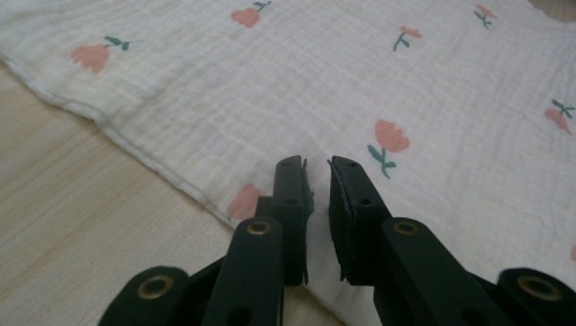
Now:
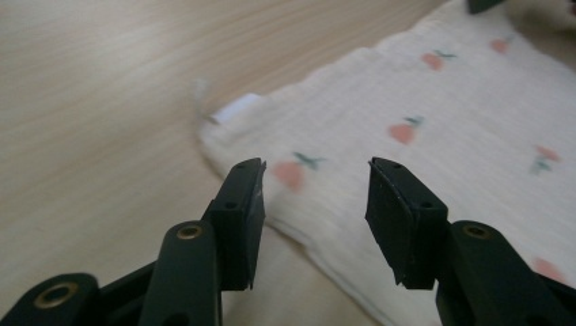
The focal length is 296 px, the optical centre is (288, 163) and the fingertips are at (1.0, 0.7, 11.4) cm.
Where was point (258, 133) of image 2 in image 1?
[56, 16]
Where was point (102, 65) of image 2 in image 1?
out of view
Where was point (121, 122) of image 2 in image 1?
out of view
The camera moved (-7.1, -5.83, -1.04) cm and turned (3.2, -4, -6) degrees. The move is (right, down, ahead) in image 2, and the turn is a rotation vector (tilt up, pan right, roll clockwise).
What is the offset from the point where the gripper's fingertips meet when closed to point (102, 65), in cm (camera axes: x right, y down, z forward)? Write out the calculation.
In image 1: out of view, so can't triangulate
Estimated depth ≈ 17.1 cm
Right of the camera ≈ -10.9 cm
Down from the camera ≈ -5.7 cm
Offset = (right, down, depth) − fingertips = (-10.9, -5.7, 17.1) − (1.0, 0.7, 11.4) = (-11.9, -6.4, 5.7) cm
Between the fingers? no
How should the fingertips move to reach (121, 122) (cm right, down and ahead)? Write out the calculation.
In image 1: out of view, so can't triangulate
Estimated depth ≈ 15.4 cm
Right of the camera = (x − centre x) × depth / focal length = (121 − 288) × 15.4 / 296 = -8.7 cm
Down from the camera = (y − centre y) × depth / focal length = (122 − 163) × 15.4 / 296 = -2.1 cm
Offset = (right, down, depth) − fingertips = (-8.7, -2.1, 15.4) − (1.0, 0.7, 11.4) = (-9.7, -2.8, 4.0) cm
Between the fingers? no
